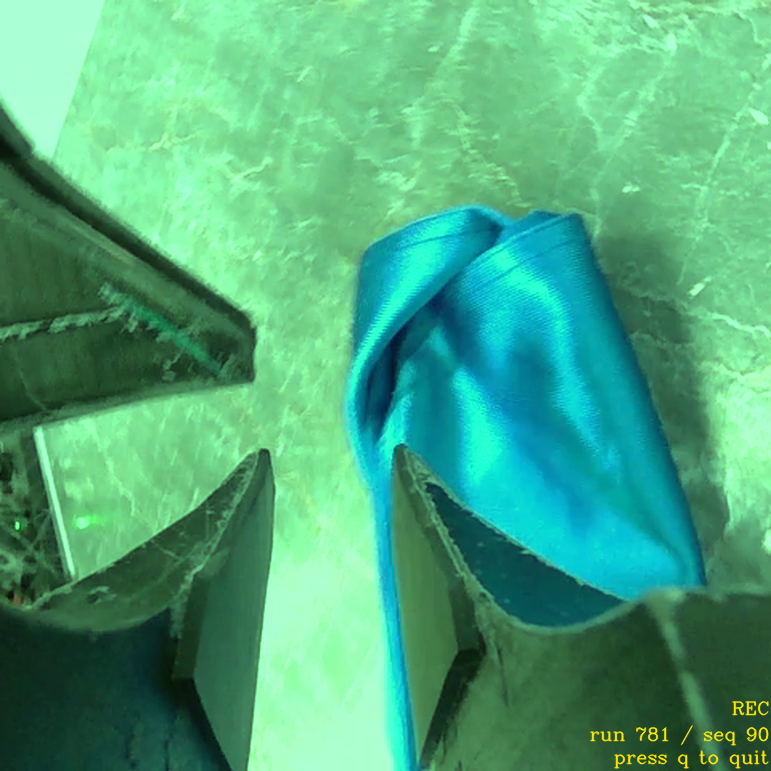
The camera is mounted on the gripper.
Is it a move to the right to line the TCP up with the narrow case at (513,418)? yes
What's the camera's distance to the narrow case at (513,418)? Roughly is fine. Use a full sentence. The scene depth at the narrow case at (513,418) is 15 cm.
